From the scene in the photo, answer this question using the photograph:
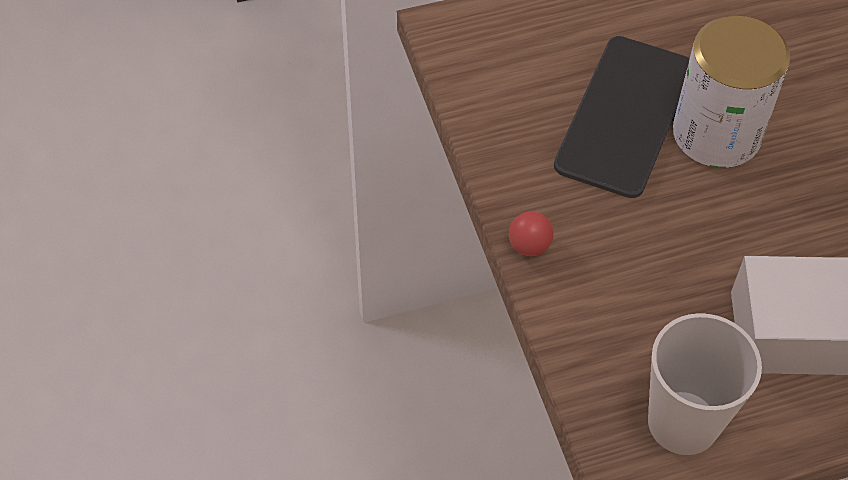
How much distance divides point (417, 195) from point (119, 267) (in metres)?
0.531

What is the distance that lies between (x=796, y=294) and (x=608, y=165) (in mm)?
197

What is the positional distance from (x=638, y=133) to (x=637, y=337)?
7.46 inches

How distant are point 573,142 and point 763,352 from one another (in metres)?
0.244

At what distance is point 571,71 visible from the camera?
1194mm

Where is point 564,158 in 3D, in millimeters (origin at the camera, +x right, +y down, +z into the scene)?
(115, -67, 1132)

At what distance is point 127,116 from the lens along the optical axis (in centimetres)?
220.7

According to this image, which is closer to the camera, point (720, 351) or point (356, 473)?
point (720, 351)

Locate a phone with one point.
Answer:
[623,117]

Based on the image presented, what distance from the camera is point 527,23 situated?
4.014 feet

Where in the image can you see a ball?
[531,233]

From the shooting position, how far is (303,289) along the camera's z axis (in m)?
2.033

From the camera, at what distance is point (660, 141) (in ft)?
3.749

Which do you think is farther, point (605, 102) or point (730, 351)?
point (605, 102)

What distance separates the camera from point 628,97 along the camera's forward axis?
3.831 feet

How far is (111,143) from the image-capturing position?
2.177m

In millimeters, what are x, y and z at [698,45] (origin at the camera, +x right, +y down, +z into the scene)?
(212, -150, 1067)

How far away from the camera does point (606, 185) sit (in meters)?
1.119

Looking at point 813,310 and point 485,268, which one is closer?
point 813,310
